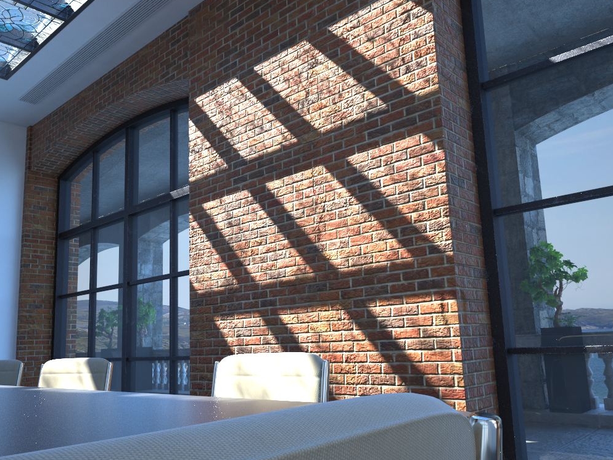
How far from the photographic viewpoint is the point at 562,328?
300cm

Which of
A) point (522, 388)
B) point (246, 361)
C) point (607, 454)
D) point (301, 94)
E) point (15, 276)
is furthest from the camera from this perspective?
point (15, 276)

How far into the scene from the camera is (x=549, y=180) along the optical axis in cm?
316

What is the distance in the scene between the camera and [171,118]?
591cm

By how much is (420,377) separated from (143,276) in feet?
12.6

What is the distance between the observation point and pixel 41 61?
588cm

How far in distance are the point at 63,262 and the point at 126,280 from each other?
1.81m

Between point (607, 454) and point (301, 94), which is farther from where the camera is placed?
point (301, 94)

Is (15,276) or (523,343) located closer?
(523,343)

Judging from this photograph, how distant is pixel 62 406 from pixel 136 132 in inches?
213

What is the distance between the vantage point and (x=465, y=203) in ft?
10.5

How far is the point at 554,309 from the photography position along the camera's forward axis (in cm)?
305

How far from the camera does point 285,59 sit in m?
4.12

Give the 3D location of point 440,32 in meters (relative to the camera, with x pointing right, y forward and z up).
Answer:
(0.80, 3.32, 1.18)

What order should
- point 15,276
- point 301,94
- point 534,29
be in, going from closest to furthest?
point 534,29 → point 301,94 → point 15,276

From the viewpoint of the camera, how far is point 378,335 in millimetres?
3252

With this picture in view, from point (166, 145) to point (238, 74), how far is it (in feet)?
6.02

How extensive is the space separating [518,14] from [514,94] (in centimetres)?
51

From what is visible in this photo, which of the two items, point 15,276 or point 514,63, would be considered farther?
point 15,276

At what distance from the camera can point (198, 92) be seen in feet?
15.9

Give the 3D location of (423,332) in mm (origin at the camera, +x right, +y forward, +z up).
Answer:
(658, 3051, -578)

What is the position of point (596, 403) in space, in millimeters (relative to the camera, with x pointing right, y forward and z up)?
(1528, 2842, -916)

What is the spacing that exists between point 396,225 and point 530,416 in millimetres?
1328
